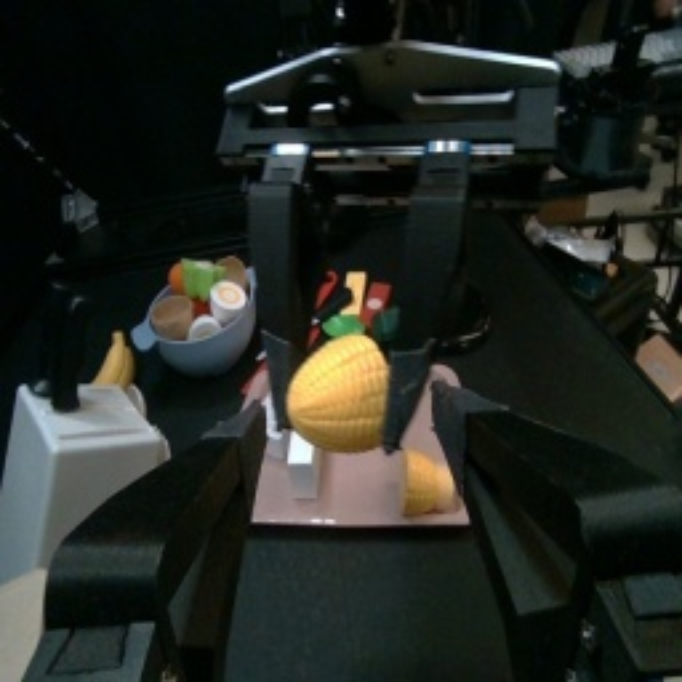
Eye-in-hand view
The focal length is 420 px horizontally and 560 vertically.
Question: Can you tell how far the spot at (x=137, y=574) is from the camera, in inches?
Answer: About 2.7 in

Question: I'm wondering how far the spot at (x=624, y=574) is from the spot at (x=137, y=574). In inches, please.
Answer: About 3.3 in

Question: In this picture, how far from the camera is the spot at (x=105, y=582), in inches?
Answer: About 2.7 in

Question: Could you estimate how far the spot at (x=664, y=512) is from the camera, in inches?
Answer: About 2.9 in

Question: If you stretched a string from the spot at (x=102, y=587) straight to the spot at (x=62, y=579), how long would it be, in inches?
Answer: About 0.3 in

Question: Let me check the distance from the spot at (x=664, y=512) to the spot at (x=105, y=582). In inches, please.
Answer: About 3.8 in

Question: For this image, is the spot at (x=110, y=595) less than 1 in away from the camera?
Answer: No

